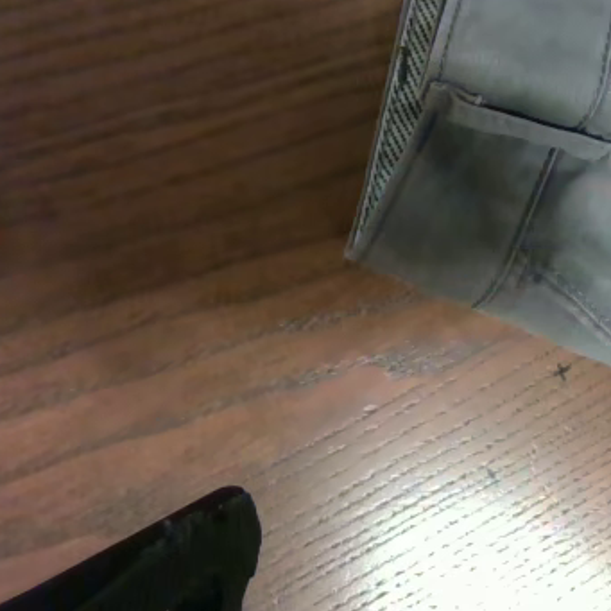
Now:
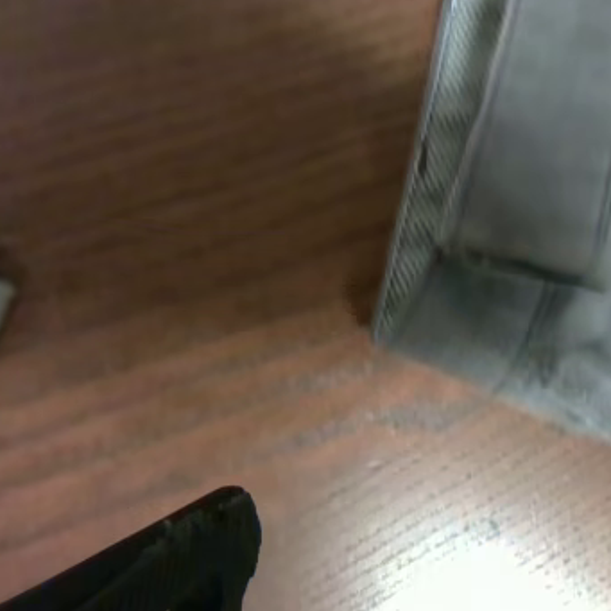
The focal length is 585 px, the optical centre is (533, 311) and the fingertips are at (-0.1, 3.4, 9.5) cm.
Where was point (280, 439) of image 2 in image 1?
[271, 380]
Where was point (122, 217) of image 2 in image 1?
[100, 140]
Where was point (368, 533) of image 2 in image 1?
[361, 477]
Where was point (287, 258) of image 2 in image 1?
[277, 191]
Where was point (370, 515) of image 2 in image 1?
[363, 459]
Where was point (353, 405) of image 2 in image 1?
[348, 347]
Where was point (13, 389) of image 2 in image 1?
out of view
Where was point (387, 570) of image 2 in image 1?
[381, 516]
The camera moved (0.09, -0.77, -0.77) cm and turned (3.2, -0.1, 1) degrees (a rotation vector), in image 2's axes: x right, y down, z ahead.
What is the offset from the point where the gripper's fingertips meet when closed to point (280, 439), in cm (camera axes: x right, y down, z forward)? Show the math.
Same point in image 1: (271, 380)
Lens distortion: small
With the camera's turn undone = (271, 380) rotated by (-3.2, 0.1, -1) degrees = (272, 418)
Parallax in y = 418 - 439 = -21 px
Pixels from centre = 418 - 311 = 107 px
Depth = (focal length × move down - pixels from centre × move ahead) / parallax = (585 × (-0.77) - 107 × (-0.77)) / (-21) = (-450.45 - (-82.39)) / (-21) = -368.06 / (-21) = 17.5 cm
Right of the camera = (x - centre x) × depth / focal length = (280 - 533) × 17.5 / 585 = -7.6 cm
Down from the camera = (y - centre y) × depth / focal length = (439 - 311) × 17.5 / 585 = 3.8 cm
Offset = (right, down, depth) - fingertips = (-7.6, 3.8, 17.5) - (-0.1, 3.4, 9.5) = (-7.5, 0.4, 8.0) cm
Would the fingertips close on that exact spot? no
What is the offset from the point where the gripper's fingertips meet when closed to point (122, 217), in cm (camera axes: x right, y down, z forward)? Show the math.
Same point in image 1: (100, 140)
Lens distortion: small
With the camera's turn undone = (100, 140) rotated by (-3.2, 0.1, -1) degrees = (105, 183)
Parallax in y = 183 - 217 = -34 px
Pixels from centre = 183 - 311 = -128 px
Depth = (focal length × move down - pixels from centre × move ahead) / parallax = (585 × (-0.77) - (-128) × (-0.77)) / (-34) = (-450.45 - 98.56) / (-34) = -549.01 / (-34) = 16.1 cm
Right of the camera ≈ -11.5 cm
Down from the camera ≈ -2.6 cm
Offset = (right, down, depth) - fingertips = (-11.5, -2.6, 16.1) - (-0.1, 3.4, 9.5) = (-11.4, -6.0, 6.6) cm
Would the fingertips close on that exact spot? no
